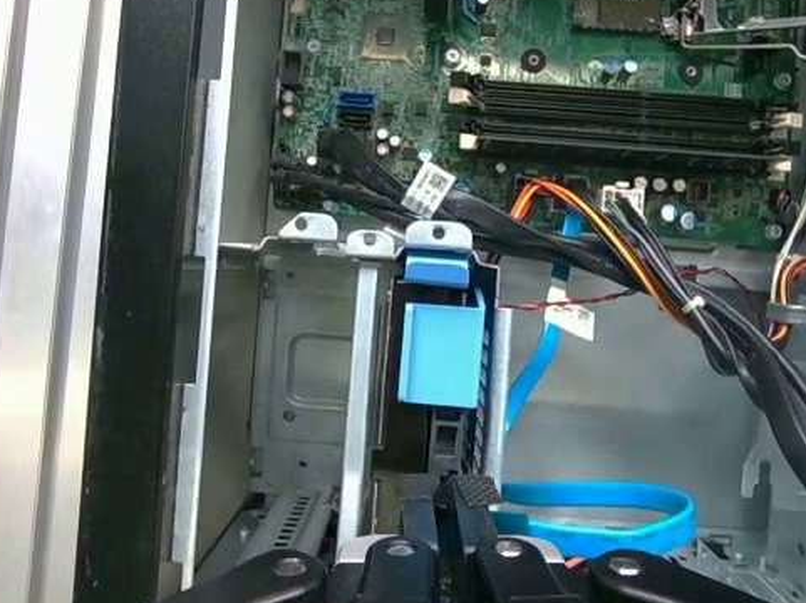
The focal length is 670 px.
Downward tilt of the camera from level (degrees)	87 deg
